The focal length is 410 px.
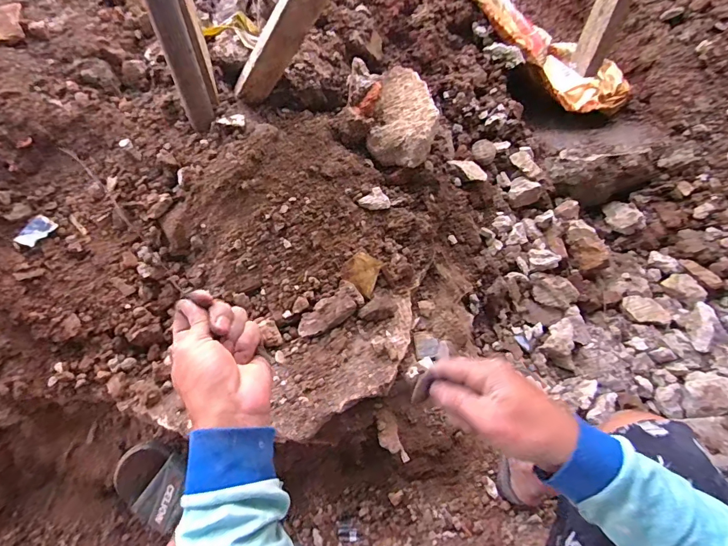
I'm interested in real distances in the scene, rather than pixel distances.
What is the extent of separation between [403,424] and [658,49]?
1271 mm

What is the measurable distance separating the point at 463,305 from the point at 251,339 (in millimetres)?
686

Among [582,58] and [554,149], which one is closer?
[582,58]

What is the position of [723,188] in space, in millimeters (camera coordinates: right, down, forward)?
(972, -228, 1121)

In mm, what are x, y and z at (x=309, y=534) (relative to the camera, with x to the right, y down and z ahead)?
(-101, 491, 776)

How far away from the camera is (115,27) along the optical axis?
77.9 cm

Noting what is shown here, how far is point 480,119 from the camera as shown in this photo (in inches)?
42.87

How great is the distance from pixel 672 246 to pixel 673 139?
30.0 centimetres

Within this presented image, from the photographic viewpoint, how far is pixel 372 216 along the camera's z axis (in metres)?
0.838

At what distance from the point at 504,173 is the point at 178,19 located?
0.812 m

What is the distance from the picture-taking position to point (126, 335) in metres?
0.697

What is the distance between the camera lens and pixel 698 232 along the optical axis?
111.5cm

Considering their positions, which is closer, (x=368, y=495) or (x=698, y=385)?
(x=368, y=495)

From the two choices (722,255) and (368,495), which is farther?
(722,255)

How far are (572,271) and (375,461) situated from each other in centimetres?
69.1

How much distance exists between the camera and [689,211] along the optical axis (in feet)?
3.732

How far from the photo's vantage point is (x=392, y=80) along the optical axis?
1000 millimetres

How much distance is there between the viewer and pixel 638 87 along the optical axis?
4.008 ft

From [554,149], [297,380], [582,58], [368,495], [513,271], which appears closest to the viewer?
[297,380]

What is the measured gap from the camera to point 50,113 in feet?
2.338

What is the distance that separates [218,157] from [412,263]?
16.55 inches

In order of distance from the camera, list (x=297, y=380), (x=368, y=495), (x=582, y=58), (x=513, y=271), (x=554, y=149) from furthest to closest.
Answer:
1. (x=554, y=149)
2. (x=513, y=271)
3. (x=582, y=58)
4. (x=368, y=495)
5. (x=297, y=380)

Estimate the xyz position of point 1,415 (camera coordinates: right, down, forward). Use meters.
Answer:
(-0.595, 0.233, 0.680)
